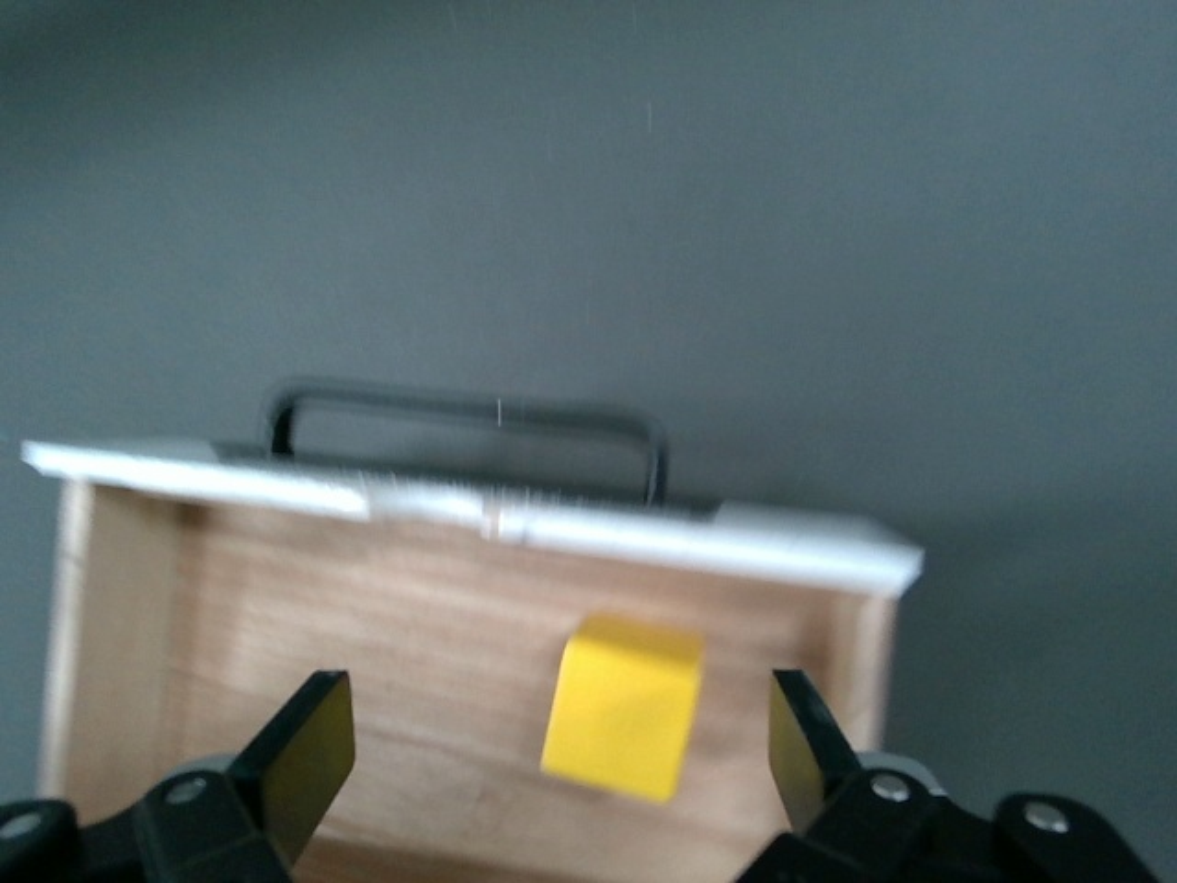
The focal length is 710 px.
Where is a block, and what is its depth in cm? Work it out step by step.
Pixel: (631, 676)
Opposite edges: (606, 787), (642, 622)
Span in the image = √((642 - 606)² + (787 - 622)²) = 169 px
True span ≈ 6.9 cm
Depth = focal length × true span / span in the image = 710 × 6.9 / 169 = 29.0 cm
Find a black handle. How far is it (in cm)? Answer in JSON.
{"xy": [517, 414], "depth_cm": 41.3}
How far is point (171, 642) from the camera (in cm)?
34.4
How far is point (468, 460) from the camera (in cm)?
41.9
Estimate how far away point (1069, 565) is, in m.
0.38
